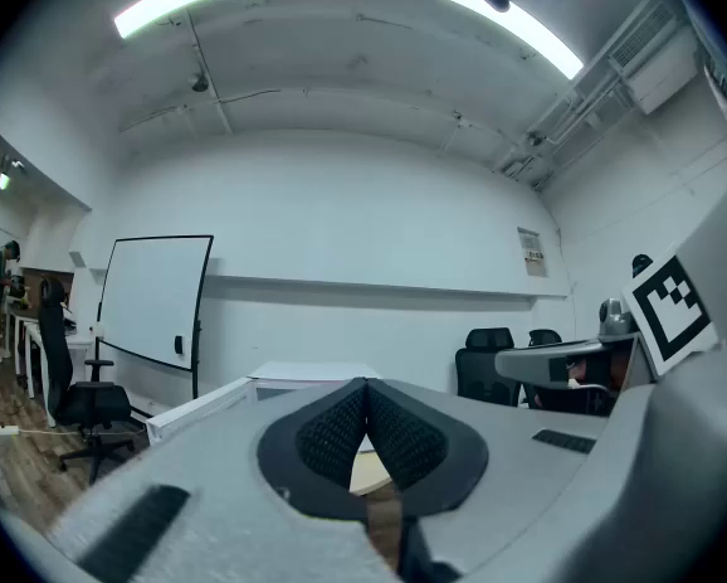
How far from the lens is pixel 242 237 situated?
1232mm

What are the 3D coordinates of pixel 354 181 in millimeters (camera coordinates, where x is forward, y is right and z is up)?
(1450, -80, 919)

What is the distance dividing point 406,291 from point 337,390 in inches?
54.25

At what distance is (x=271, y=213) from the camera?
1297 millimetres

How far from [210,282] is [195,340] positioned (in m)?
0.552

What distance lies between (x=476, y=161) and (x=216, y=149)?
2889 millimetres

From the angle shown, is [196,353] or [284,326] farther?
[284,326]

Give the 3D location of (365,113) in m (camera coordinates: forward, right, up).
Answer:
(1.398, 0.016, 1.689)

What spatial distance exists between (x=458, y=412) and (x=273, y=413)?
75mm

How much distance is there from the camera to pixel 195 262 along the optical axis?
1.002 m

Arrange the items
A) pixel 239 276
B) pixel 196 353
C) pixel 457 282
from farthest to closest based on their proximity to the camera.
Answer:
pixel 457 282 → pixel 239 276 → pixel 196 353

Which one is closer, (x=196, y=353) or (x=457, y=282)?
(x=196, y=353)

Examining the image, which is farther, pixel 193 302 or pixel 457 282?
pixel 457 282

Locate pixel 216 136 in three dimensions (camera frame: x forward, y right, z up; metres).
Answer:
(1.400, -1.616, 1.691)

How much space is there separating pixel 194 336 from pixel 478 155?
313.1 cm

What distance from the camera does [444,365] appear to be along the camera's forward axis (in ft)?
4.468

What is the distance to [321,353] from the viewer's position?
4.230 feet

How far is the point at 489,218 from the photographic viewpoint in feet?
5.236

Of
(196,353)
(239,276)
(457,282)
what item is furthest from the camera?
(457,282)

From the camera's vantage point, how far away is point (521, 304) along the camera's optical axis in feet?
5.121

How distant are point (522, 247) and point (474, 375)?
1.468 metres

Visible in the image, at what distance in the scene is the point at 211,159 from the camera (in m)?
1.334

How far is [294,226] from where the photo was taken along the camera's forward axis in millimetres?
1300
